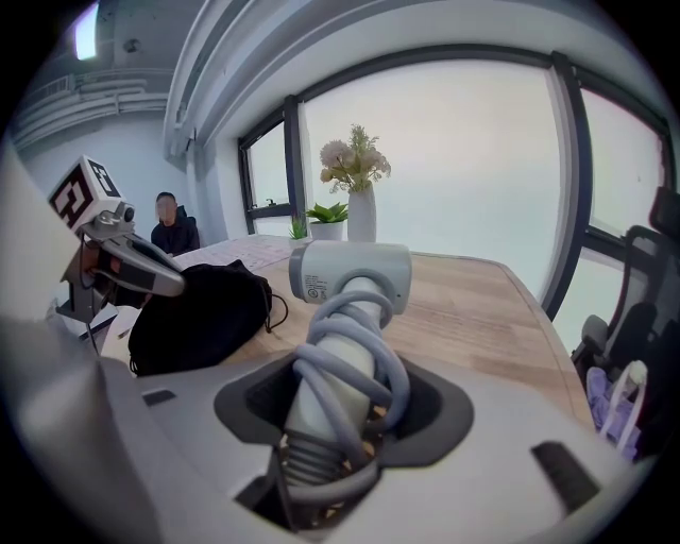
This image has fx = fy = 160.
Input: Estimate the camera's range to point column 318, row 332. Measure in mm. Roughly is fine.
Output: 93
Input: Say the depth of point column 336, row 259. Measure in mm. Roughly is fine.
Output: 139
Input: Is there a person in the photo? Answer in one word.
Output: Yes
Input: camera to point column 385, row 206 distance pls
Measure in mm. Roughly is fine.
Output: 893
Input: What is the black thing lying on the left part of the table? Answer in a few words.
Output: A black cloth bag
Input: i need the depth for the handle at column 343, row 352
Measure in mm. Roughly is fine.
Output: 79
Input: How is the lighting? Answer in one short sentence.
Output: The scene is well lit, with bright light coming through the windows.
